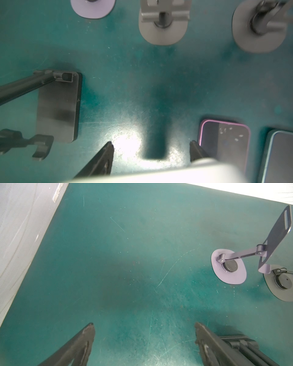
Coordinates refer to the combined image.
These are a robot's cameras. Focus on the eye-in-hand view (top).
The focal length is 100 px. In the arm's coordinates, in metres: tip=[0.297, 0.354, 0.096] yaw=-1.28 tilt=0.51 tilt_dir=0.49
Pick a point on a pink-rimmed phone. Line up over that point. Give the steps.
Pink-rimmed phone: pixel (224, 142)
Where the gripper would land: (154, 122)
Error right in the image ≈ 0.109 m
Error up in the image ≈ -0.029 m
Image right, in the arm's axes = (cos(yaw), sin(yaw)) = (cos(-1.28), sin(-1.28)) = (0.287, -0.958)
Image up, in the arm's axes = (-sin(yaw), cos(yaw)) = (0.958, 0.287)
Move = error right × image right + error up × image up = 0.109 × (0.287, -0.958) + (-0.029) × (0.958, 0.287) = (0.004, -0.113) m
New position = tip + move = (0.297, 0.354) + (0.004, -0.113) = (0.301, 0.241) m
Length of the move = √(0.004² + (-0.113)²) = 0.113 m
Already lined up (within 0.02 m)? 0.113 ≥ 0.02, so no
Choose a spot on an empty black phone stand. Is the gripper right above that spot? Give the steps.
Empty black phone stand: pixel (58, 106)
Where the gripper would land: (154, 122)
Error right in the image ≈ -0.168 m
Error up in the image ≈ 0.024 m
Image right, in the arm's axes = (cos(yaw), sin(yaw)) = (cos(-1.28), sin(-1.28)) = (0.287, -0.958)
Image up, in the arm's axes = (-sin(yaw), cos(yaw)) = (0.958, 0.287)
Move = error right × image right + error up × image up = -0.168 × (0.287, -0.958) + 0.024 × (0.958, 0.287) = (-0.025, 0.168) m
New position = tip + move = (0.297, 0.354) + (-0.025, 0.168) = (0.272, 0.522) m
Length of the move = √((-0.025)² + 0.168²) = 0.170 m
Lined up (within 0.02 m)? 0.170 ≥ 0.02, so no
